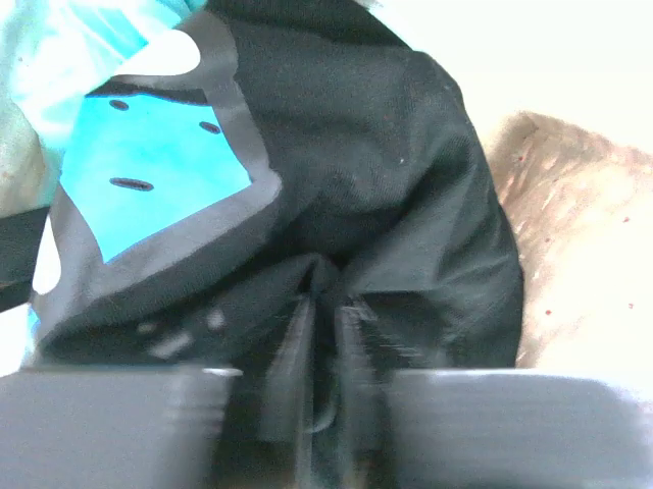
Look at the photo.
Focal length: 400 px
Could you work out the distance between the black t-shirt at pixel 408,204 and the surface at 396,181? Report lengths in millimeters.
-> 11mm.
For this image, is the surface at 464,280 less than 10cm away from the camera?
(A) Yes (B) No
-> (B) No
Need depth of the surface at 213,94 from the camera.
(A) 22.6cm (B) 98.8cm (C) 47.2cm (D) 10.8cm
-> (D) 10.8cm
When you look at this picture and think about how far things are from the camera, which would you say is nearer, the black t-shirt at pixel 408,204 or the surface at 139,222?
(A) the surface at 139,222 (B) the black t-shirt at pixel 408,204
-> (A) the surface at 139,222
